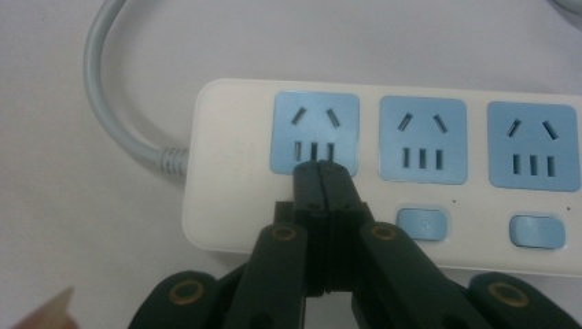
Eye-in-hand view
In this image, the depth of pixel (555,243) is roughly 10.7 centimetres.
Straight-line distance, pixel (165,202) to pixel (173,206): 0.5 centimetres.
Comparing how far pixel (481,154) and pixel (165,202) are from the camera, the nearer is pixel (481,154).
In the real scene, pixel (481,154) and pixel (555,243) are separated by 4.0 centimetres, point to point.
The camera is separated from pixel (523,232) by 10.8 centimetres.
In the comparison between pixel (559,167) and pixel (58,44), the closer to the camera is pixel (559,167).
Looking through the camera, pixel (173,206) is about 14.6 centimetres away.
